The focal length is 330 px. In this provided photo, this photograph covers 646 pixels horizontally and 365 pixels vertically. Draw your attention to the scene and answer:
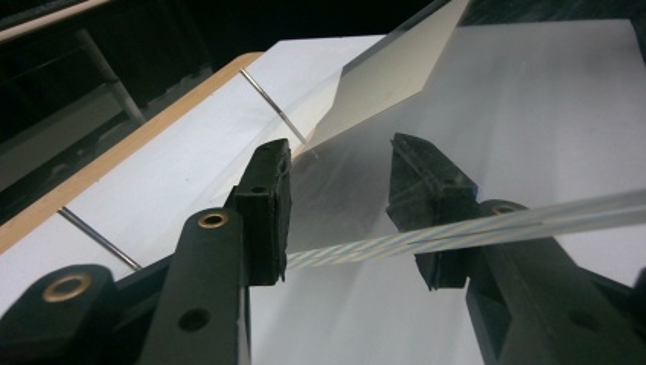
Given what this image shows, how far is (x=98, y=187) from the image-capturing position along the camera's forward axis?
14.30 inches

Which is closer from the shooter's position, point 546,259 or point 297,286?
point 546,259

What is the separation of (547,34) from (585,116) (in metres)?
0.19

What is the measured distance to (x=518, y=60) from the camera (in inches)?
14.70

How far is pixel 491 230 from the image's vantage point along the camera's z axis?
0.07 metres

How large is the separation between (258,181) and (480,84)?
341 mm

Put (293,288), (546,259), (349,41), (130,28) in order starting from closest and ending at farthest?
1. (546,259)
2. (293,288)
3. (349,41)
4. (130,28)

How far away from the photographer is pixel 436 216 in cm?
8.2

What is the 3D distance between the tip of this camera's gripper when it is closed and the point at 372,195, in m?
0.16

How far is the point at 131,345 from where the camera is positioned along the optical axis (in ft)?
0.21

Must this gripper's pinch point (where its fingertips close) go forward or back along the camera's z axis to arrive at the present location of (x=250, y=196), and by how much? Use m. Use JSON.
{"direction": "back", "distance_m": 0.024}

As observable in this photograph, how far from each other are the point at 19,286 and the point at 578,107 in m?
0.50

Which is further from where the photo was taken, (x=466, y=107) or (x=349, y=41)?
(x=349, y=41)

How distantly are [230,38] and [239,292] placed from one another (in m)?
1.42

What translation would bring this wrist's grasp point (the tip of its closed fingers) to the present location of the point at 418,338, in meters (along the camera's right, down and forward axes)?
(0.046, 0.087, 0.067)

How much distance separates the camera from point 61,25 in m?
1.00

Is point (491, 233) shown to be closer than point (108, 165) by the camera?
Yes

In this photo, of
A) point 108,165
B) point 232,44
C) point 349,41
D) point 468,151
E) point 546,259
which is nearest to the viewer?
point 546,259

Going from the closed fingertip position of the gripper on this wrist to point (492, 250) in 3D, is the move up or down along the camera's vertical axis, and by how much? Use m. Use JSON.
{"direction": "down", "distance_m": 0.019}

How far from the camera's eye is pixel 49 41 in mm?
974

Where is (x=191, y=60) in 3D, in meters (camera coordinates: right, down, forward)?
(-1.007, -0.938, 2.511)

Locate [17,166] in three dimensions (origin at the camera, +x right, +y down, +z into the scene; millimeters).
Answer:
(-1281, -68, 1376)

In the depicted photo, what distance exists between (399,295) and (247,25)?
123.2 centimetres

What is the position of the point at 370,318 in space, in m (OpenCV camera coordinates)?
(0.027, 0.078, 0.189)

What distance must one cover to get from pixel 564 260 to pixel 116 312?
8.8 centimetres

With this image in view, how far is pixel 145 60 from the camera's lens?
7.243 ft

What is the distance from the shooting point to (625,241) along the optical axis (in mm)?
191
